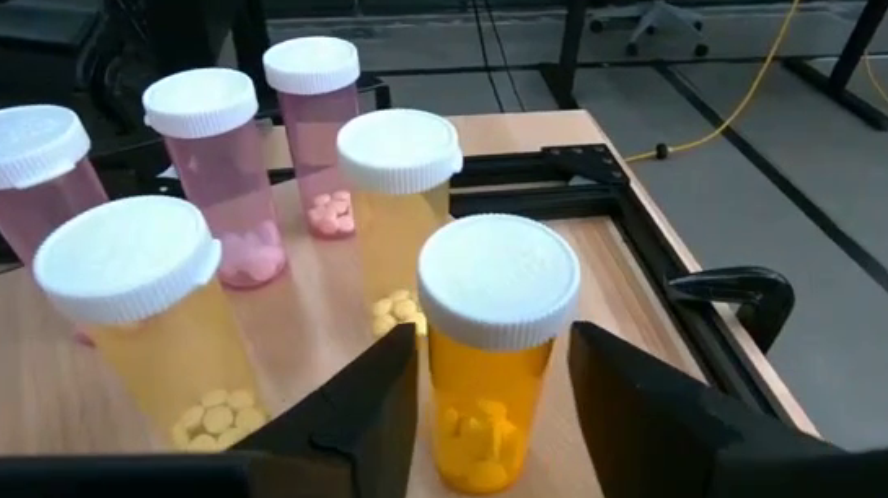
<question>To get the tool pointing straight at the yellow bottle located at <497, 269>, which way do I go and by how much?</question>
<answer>left by 0.1 inches / up by 0.9 inches</answer>
